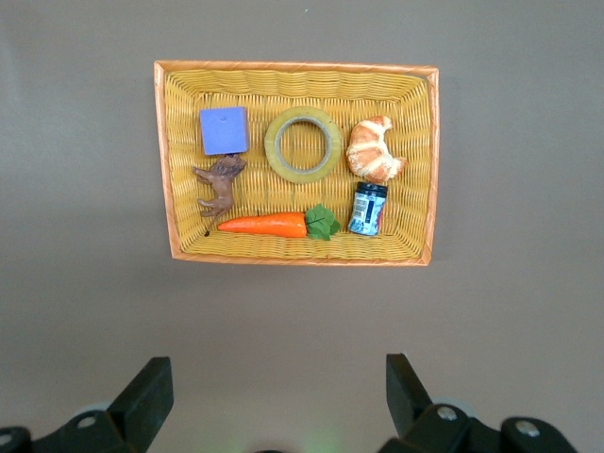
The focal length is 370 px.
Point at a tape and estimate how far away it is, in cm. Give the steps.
Pixel: (271, 146)
Opposite edges: (264, 144), (341, 144)
Span in the image = 341 − 264 = 77 px
Physical span ≈ 11.6 cm
Depth = focal length × physical span ÷ span in the image = 370 × 11.6 ÷ 77 = 55.7 cm
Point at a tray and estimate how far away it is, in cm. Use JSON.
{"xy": [297, 68], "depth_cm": 49.1}
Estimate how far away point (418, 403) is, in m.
0.11
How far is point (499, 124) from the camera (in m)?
0.56
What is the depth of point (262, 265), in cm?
60.6
